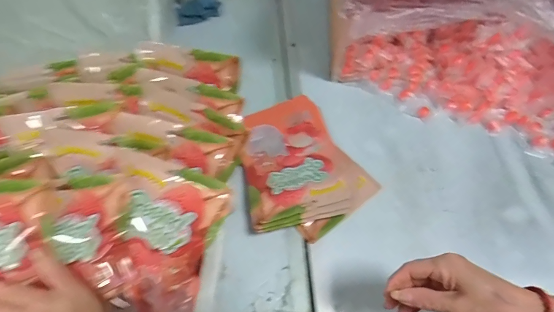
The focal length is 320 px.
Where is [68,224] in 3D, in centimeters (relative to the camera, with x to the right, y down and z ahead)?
(-24.2, 8.1, 39.1)

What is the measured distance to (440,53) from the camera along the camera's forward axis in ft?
2.142

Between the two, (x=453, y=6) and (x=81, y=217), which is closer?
(x=81, y=217)

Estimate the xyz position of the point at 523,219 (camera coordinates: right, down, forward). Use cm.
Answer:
(39.1, 10.1, 47.4)

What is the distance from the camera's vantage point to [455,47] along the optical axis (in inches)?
27.60

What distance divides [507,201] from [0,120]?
73.3 cm

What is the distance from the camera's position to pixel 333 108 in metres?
0.650

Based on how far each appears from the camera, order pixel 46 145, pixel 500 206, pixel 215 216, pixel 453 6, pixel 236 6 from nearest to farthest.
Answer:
1. pixel 215 216
2. pixel 46 145
3. pixel 500 206
4. pixel 453 6
5. pixel 236 6

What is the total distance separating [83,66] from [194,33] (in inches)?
14.82

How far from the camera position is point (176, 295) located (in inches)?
15.70

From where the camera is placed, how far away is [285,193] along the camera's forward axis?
51.1 centimetres

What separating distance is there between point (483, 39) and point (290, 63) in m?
0.414

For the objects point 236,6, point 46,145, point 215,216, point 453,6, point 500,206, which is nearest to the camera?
point 215,216

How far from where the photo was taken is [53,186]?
399mm

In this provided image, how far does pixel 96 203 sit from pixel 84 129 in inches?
4.29

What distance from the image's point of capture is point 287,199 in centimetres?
49.9

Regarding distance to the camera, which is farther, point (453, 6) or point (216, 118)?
point (453, 6)

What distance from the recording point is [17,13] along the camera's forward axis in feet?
2.704

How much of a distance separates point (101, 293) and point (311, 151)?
364 millimetres

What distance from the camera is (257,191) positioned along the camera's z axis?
525 millimetres

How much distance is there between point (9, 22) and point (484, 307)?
1.079m

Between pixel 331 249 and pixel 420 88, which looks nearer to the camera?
pixel 331 249

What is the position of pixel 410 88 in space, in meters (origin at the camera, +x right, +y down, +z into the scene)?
(0.280, -0.140, 0.656)
